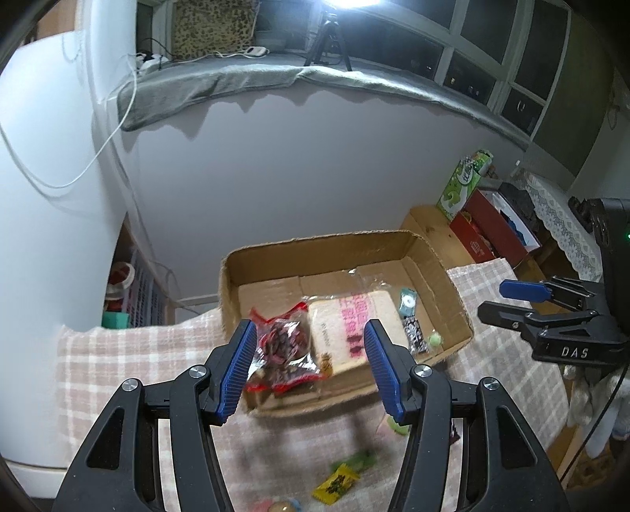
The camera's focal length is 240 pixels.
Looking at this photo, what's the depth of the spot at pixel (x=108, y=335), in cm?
21.7 cm.

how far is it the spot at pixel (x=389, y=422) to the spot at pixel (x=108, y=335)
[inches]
13.8 in.

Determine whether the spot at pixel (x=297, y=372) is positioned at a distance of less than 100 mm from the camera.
No.

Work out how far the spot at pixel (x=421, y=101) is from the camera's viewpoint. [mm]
512 mm.

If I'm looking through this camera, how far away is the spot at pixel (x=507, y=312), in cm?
13.3 cm.

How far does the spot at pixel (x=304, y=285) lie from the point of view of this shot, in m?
0.306 m.

